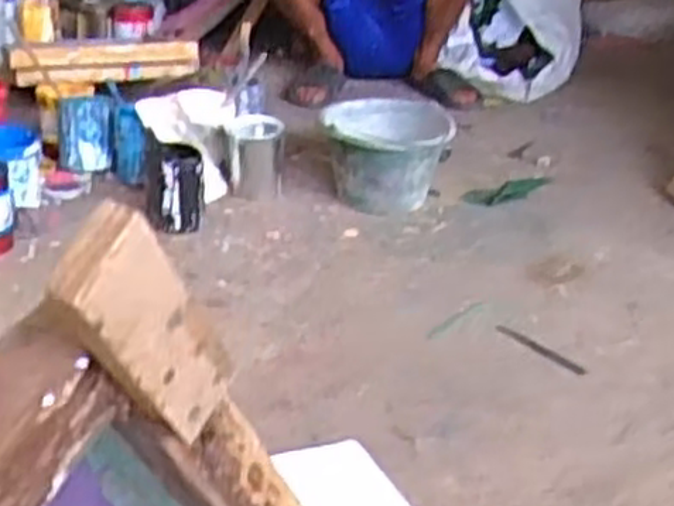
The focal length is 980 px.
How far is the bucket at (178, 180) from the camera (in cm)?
162.1
